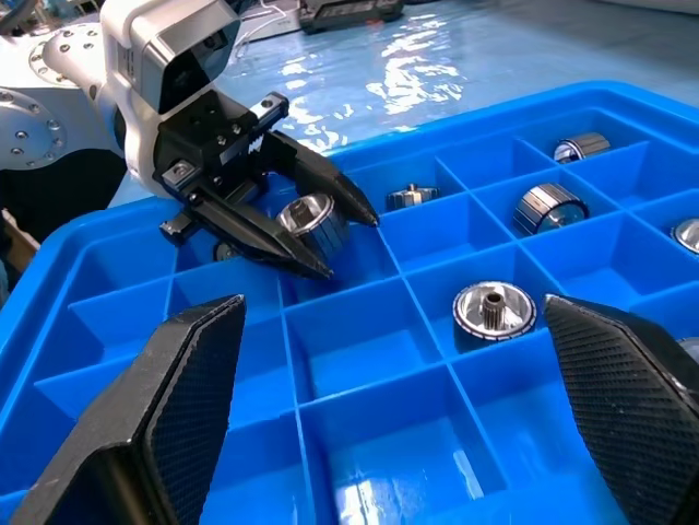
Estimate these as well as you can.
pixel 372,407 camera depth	15.1 cm
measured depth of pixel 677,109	21.7 cm
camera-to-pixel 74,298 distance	22.0 cm
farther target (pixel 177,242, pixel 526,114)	pixel 526,114
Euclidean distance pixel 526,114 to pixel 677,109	7.3 cm
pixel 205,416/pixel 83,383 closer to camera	pixel 205,416
